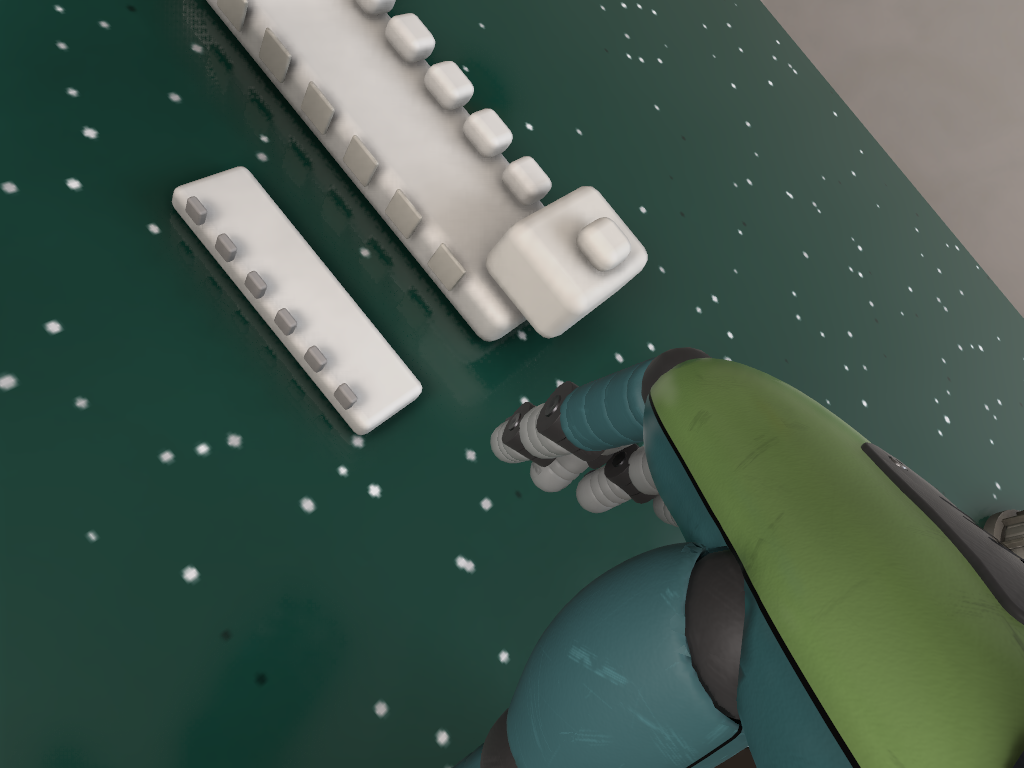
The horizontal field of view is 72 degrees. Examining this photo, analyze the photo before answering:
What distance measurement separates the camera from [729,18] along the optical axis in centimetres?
81.0

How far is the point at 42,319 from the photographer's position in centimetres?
31.8

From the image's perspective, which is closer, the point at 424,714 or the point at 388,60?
the point at 424,714

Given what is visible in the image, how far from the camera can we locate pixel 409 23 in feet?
1.475

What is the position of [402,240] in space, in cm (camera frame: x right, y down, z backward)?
(-6.6, -8.7, -42.9)

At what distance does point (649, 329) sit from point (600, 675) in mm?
438

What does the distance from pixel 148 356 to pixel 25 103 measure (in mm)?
149

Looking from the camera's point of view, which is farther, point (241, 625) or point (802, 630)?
point (241, 625)

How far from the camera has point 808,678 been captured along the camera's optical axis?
0.076 metres

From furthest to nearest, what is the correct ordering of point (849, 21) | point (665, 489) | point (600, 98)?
point (849, 21)
point (600, 98)
point (665, 489)

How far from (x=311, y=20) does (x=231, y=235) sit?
0.164 meters

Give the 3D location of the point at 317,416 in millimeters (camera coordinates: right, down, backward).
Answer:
(-100, 17, -363)

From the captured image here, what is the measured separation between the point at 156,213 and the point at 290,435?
13.6cm

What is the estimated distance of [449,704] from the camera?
13.20 inches

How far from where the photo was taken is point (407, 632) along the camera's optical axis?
0.340 meters

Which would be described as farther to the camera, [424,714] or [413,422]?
[413,422]

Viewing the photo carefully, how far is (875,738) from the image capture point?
68mm

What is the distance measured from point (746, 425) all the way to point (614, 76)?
603 mm

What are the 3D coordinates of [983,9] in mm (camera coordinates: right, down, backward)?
(1275, -1013, -1913)

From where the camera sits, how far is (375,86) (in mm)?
437

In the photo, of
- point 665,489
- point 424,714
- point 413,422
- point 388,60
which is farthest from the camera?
point 388,60

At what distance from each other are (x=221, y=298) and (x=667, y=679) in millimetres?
331

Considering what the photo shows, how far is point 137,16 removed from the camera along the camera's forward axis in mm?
411
